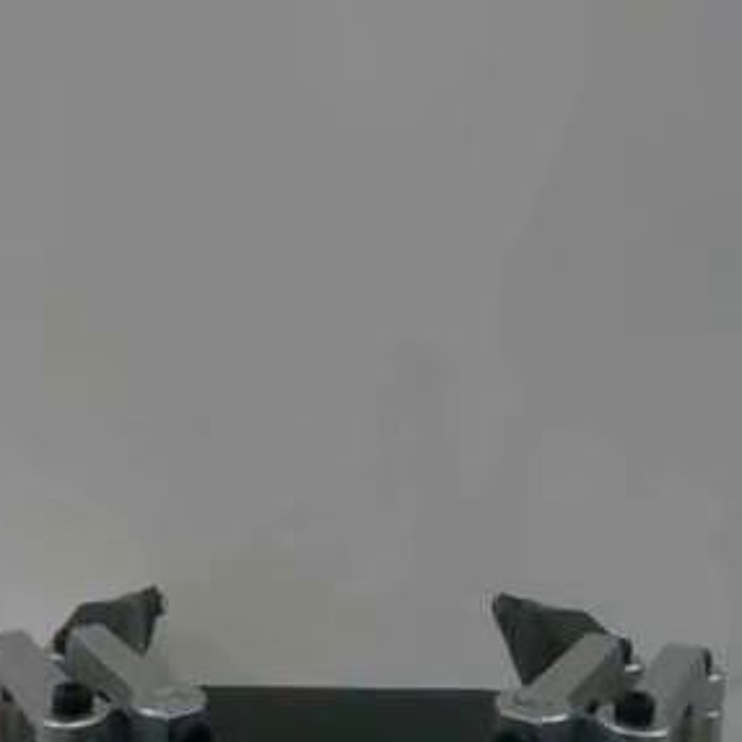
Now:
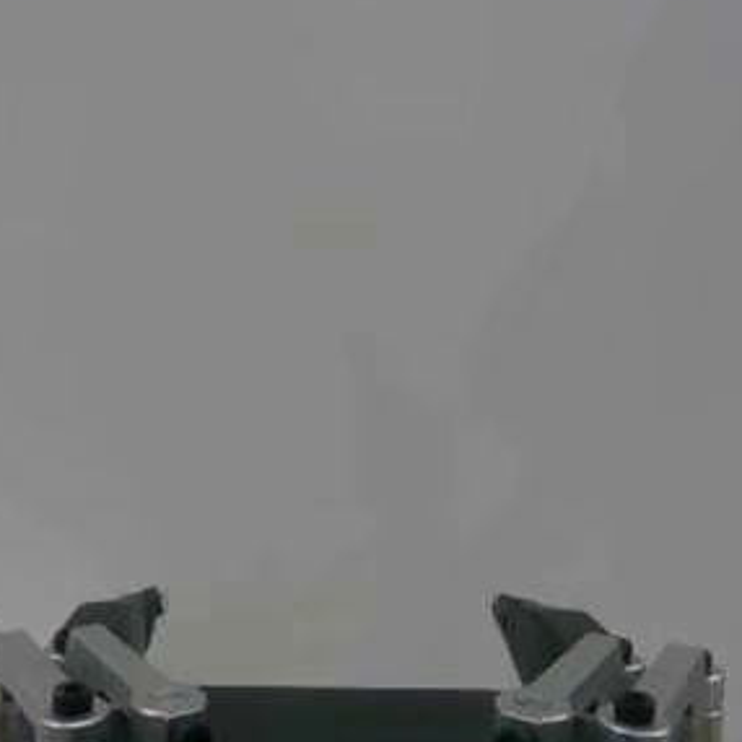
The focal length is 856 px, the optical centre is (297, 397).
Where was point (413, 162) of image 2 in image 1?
[416, 105]
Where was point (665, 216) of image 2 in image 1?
[669, 150]
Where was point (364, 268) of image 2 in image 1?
[370, 214]
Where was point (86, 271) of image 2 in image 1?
[94, 227]
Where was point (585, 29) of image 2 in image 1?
out of view
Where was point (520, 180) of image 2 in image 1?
[522, 119]
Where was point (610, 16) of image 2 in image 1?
out of view
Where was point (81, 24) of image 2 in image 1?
out of view
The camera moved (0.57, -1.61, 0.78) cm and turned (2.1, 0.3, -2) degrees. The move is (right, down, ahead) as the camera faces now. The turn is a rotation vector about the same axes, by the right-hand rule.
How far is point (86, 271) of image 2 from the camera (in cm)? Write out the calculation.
Same point in image 1: (94, 227)
Lens distortion: small
With the camera's turn undone = (94, 227) rotated by (-2.1, -0.3, 2) degrees = (96, 252)
Disparity in y = 252 − 271 = -19 px
Pixels from centre = 252 − 397 = -145 px
Depth = (focal length × move down − pixels from centre × move ahead) ÷ disparity = (856 × (-1.61) − (-145) × 0.78) ÷ (-19) = (-1378.16 − (-113.1)) ÷ (-19) = -1265.06 ÷ (-19) = 66.6 cm
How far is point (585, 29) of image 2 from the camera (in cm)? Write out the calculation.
Same point in image 1: out of view, so can't triangulate
Estimated depth ≈ 61.8 cm
